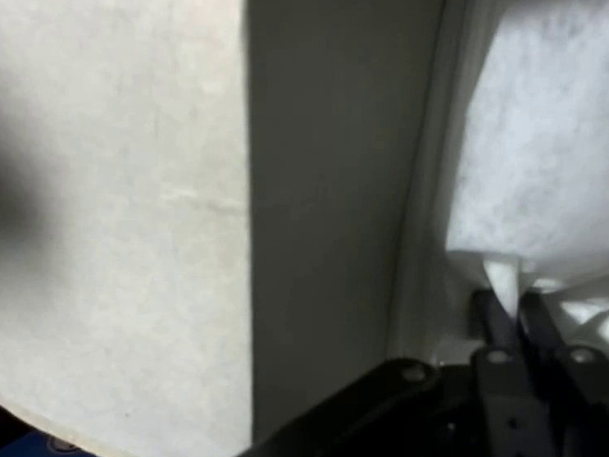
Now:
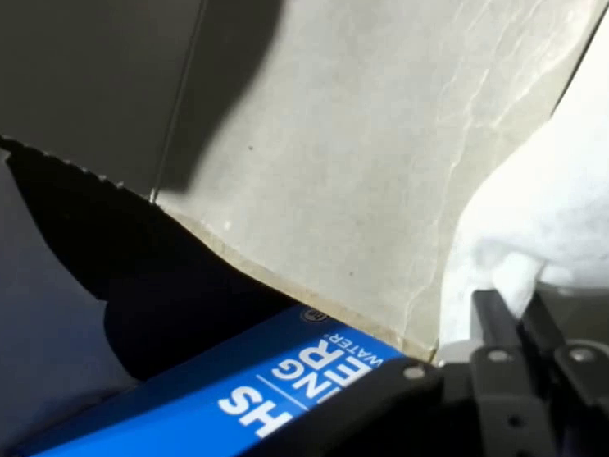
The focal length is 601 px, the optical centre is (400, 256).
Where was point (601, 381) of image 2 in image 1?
on the gripper
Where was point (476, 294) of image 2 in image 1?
moved
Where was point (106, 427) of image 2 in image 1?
out of view
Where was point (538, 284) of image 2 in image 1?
moved
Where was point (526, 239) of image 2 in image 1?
moved
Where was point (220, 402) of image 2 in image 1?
out of view
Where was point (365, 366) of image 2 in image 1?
out of view
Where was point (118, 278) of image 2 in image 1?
out of view
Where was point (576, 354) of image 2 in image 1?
on the gripper
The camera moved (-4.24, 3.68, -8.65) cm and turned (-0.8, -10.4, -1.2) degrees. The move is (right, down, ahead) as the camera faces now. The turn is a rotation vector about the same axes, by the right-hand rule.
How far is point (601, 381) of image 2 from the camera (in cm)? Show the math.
In image 1: it moves with the camera, so can't triangulate
Depth ≈ 11.7 cm
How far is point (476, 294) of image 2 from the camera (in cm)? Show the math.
In image 1: it moved, so can't triangulate
Depth ≈ 16.3 cm
